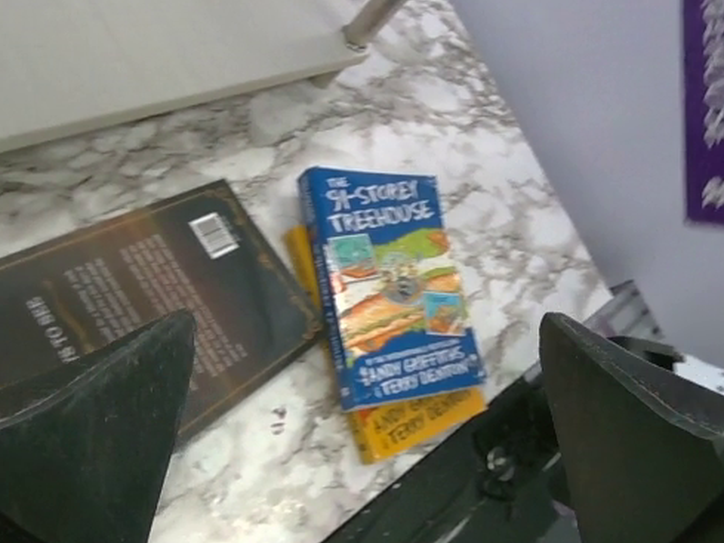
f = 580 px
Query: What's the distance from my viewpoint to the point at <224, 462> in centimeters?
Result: About 40.0 cm from the camera.
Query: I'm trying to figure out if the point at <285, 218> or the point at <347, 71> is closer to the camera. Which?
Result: The point at <285, 218> is closest.
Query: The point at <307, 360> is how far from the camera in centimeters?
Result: It's 46.5 cm away.
